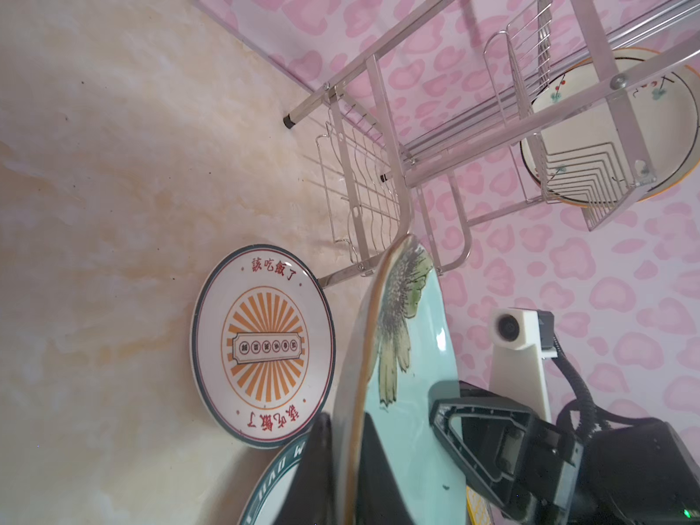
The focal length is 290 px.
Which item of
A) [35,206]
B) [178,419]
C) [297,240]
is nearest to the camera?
[35,206]

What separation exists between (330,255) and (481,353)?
0.533m

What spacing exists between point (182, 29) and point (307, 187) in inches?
8.34

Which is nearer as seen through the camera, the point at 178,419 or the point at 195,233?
the point at 178,419

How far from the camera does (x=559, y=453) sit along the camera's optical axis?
19.8 cm

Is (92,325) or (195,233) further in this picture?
(195,233)

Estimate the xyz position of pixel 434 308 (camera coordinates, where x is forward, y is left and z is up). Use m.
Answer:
(0.198, -0.056, -0.029)

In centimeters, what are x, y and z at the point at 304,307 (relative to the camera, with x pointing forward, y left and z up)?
(34.9, 5.6, -5.0)

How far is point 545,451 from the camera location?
20.2 cm

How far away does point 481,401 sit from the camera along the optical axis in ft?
0.677

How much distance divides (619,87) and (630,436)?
23.4 centimetres

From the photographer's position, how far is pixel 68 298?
181mm

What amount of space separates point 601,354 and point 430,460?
0.658 meters

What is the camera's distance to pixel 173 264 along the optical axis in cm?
24.0

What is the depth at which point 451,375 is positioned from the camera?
0.213 m

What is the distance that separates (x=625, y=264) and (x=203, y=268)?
77.9cm

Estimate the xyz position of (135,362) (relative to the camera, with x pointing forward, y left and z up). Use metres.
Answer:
(0.201, 0.151, -0.066)

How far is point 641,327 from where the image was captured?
60.3 centimetres

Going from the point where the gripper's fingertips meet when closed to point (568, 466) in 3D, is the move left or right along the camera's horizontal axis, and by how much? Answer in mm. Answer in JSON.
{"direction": "right", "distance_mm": 145}

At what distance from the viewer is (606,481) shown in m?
0.202

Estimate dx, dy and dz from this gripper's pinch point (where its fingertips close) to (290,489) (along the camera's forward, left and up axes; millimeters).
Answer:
(-30, 9, 4)

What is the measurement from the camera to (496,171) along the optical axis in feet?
2.441

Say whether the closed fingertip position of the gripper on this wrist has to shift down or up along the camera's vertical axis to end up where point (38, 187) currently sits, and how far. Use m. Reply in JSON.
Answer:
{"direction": "up", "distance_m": 0.096}

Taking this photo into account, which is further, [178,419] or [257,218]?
[257,218]

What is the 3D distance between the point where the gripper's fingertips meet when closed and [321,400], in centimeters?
24.4

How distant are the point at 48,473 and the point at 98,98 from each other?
24.1 centimetres

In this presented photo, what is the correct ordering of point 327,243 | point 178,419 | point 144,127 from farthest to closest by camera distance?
1. point 327,243
2. point 144,127
3. point 178,419
